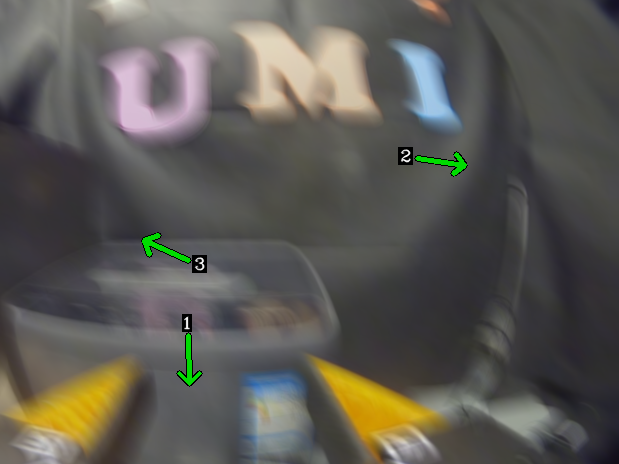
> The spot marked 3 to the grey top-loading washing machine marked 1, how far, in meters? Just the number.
0.561
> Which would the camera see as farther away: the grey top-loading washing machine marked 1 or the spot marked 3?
spot marked 3
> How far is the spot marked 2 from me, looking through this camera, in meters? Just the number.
0.796
